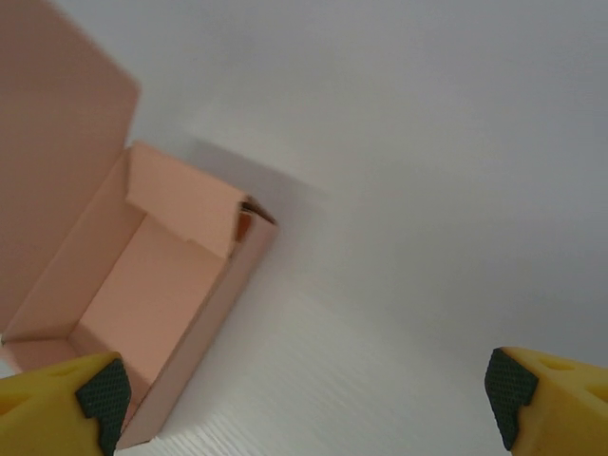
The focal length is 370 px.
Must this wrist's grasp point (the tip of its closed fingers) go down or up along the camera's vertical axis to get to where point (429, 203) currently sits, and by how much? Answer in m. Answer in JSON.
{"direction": "up", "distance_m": 0.049}

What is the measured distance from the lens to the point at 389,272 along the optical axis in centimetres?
20.8

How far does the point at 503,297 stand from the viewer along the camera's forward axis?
0.19 metres

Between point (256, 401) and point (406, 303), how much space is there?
0.10 meters

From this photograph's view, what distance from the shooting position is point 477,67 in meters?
0.23

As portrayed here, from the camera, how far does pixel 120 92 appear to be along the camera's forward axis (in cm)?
21.2

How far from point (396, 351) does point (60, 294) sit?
213mm

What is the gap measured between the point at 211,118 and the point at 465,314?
22.5cm

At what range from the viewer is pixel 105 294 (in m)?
0.26

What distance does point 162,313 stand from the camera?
0.24 meters

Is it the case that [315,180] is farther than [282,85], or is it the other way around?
[282,85]

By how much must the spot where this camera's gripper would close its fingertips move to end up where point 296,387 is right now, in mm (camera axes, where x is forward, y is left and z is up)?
(109, 6, -52)

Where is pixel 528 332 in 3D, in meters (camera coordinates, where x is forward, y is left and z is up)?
(0.179, -0.108, -0.051)

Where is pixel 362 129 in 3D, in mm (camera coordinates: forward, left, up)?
(244, -37, 64)

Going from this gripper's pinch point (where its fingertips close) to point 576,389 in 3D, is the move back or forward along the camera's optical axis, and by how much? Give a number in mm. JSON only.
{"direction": "back", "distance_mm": 25}

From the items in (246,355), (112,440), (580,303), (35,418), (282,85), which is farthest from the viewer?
(282,85)

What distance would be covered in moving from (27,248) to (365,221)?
19.3cm

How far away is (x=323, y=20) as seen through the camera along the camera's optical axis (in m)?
0.29

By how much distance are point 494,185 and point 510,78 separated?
7.3 cm

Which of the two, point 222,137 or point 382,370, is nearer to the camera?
point 382,370

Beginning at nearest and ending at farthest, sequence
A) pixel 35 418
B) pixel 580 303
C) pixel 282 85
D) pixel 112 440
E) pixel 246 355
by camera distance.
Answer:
1. pixel 35 418
2. pixel 112 440
3. pixel 580 303
4. pixel 246 355
5. pixel 282 85

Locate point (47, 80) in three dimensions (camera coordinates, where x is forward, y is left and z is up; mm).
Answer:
(175, 123, 70)

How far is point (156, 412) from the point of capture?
206mm

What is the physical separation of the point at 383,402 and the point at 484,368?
0.05 meters

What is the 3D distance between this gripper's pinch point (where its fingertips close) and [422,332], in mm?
117

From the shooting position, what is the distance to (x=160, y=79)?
1.052ft
